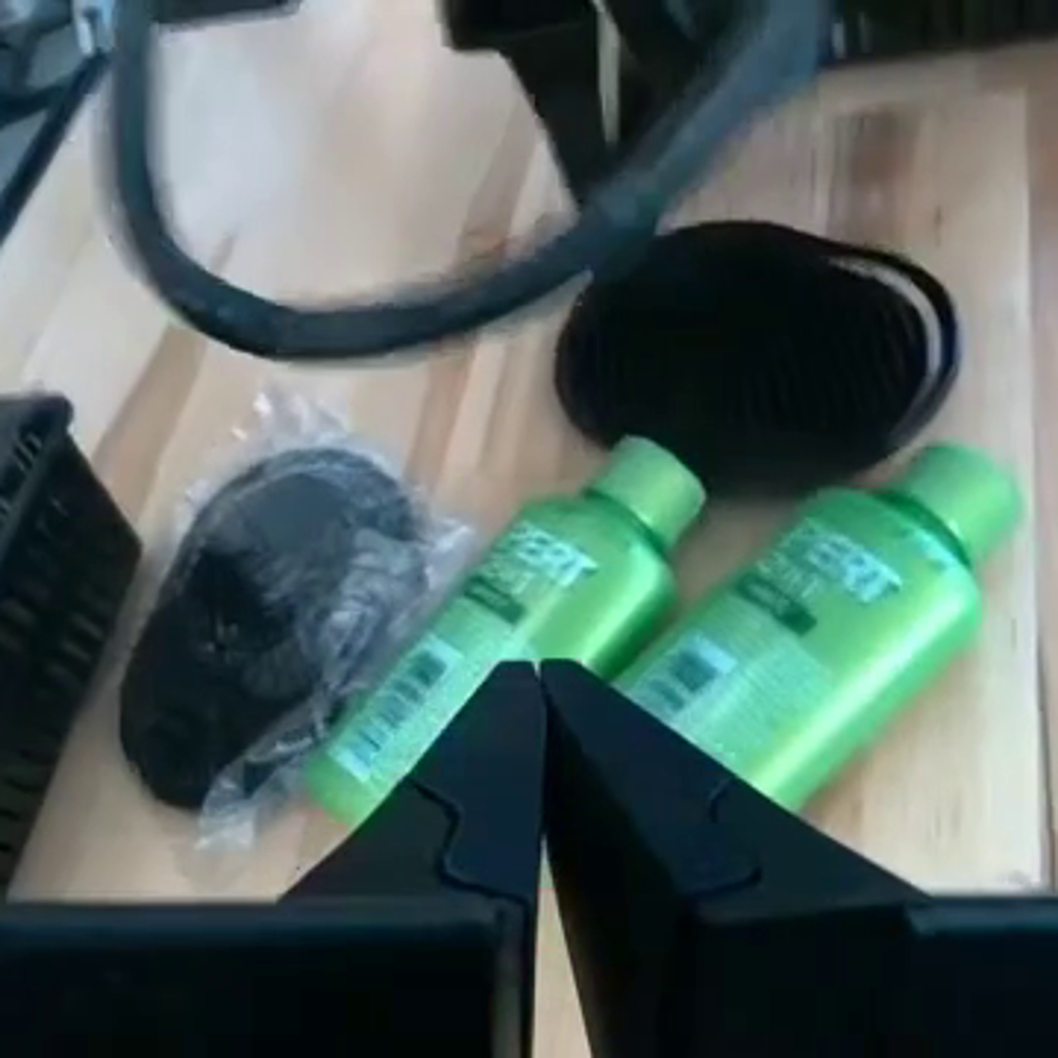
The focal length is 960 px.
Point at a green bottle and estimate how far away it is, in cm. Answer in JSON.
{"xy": [783, 674], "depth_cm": 16.0}
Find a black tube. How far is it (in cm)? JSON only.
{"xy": [504, 292], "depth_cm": 10.2}
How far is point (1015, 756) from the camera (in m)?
0.16
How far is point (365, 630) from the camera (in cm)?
21.6
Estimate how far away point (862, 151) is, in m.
0.24
